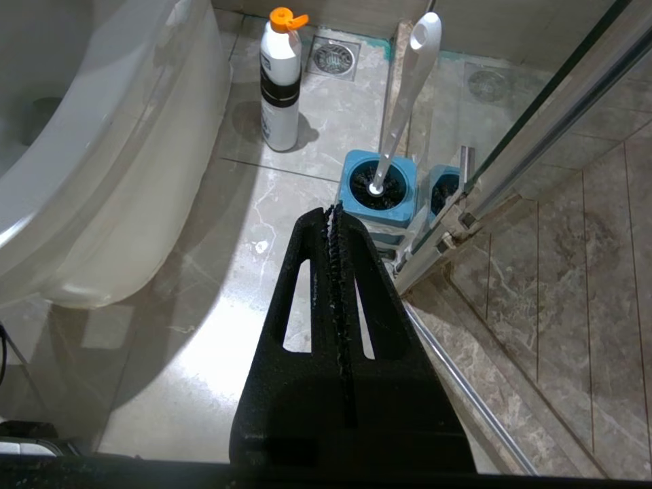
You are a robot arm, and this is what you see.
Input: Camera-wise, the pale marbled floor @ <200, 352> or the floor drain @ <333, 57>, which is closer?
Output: The pale marbled floor
